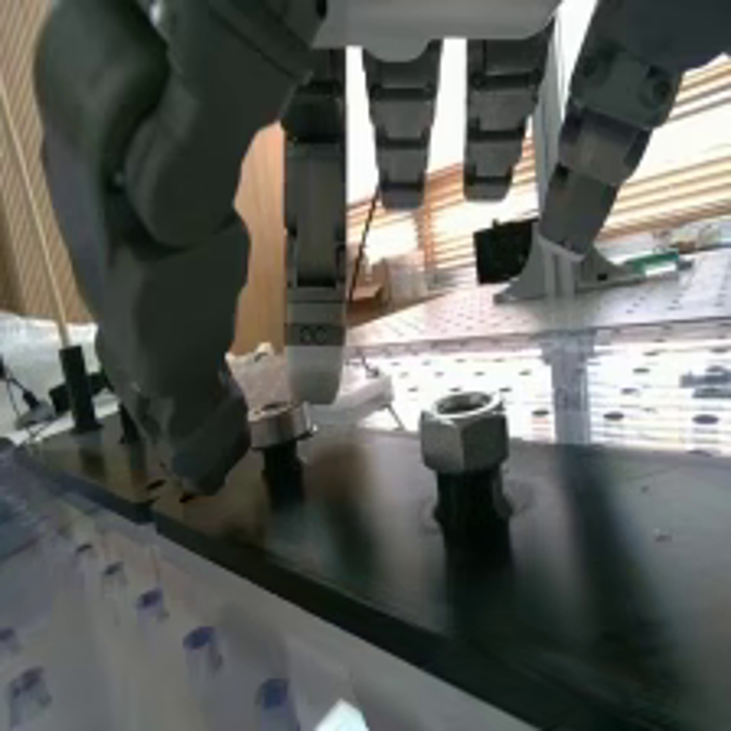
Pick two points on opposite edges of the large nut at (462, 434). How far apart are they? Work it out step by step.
Actual size ≈ 1.8 cm
Endpoints: (422, 434), (507, 434)
Apparent size = 507 − 422 = 85 px
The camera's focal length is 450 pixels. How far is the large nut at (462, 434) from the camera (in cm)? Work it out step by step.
Depth = focal length × actual size / apparent size = 450 × 1.8 / 85 = 9.5 cm
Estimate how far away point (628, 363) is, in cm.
19.8
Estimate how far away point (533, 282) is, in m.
0.480
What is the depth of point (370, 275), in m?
3.291
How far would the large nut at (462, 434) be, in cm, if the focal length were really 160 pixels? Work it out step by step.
Depth = focal length × actual size / apparent size = 160 × 1.8 / 85 = 3.4 cm
